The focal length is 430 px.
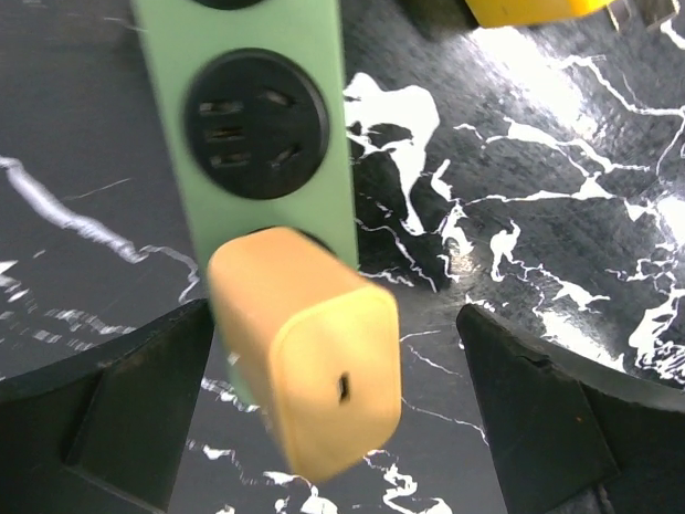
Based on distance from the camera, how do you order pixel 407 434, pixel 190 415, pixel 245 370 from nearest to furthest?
pixel 245 370
pixel 190 415
pixel 407 434

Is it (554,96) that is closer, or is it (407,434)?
(554,96)

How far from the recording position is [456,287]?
0.16 m

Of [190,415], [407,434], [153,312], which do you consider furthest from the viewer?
[407,434]

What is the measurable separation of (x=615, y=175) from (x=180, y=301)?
0.528 ft

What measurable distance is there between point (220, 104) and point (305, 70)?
0.02 m

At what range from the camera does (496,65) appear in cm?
13.0

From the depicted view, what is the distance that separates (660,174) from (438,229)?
78 mm

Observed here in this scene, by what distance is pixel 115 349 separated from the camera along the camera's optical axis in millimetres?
97

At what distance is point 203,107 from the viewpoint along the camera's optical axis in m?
0.10

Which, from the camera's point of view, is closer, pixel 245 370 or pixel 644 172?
pixel 245 370

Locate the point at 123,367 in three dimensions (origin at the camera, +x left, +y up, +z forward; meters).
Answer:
(0.046, -0.023, 0.089)

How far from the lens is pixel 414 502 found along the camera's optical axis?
8.51 inches

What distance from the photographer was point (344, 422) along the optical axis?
0.09 m

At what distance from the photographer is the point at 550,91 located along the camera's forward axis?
0.13 m

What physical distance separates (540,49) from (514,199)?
0.05 metres

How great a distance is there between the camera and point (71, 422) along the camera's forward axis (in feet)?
0.23

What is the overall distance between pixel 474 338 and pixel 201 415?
0.12m

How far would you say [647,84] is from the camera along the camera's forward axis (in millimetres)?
134

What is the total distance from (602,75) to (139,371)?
15.5cm

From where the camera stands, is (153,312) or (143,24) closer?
(143,24)

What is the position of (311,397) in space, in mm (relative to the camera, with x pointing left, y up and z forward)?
(6, -26, 80)

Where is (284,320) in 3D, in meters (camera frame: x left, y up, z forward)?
(0.010, -0.011, 0.074)
